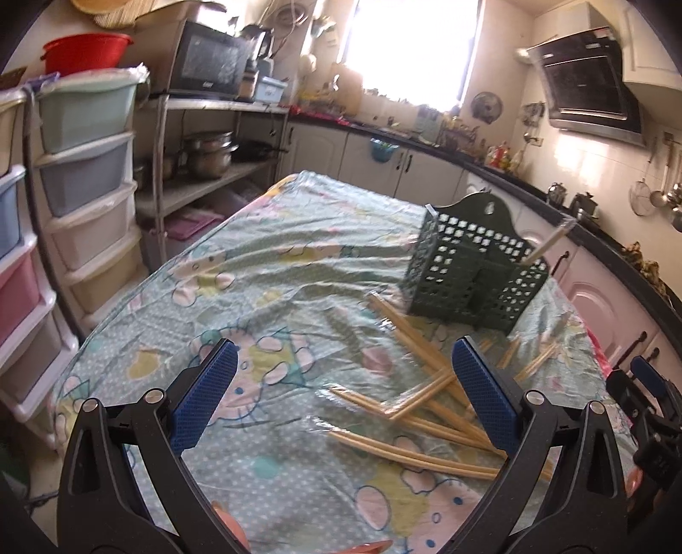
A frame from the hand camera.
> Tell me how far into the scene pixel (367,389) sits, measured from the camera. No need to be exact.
About 208mm
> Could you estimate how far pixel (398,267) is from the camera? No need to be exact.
About 400mm
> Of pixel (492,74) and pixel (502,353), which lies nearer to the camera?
Pixel (502,353)
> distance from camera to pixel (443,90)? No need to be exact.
About 1761mm
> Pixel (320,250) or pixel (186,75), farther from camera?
Pixel (186,75)
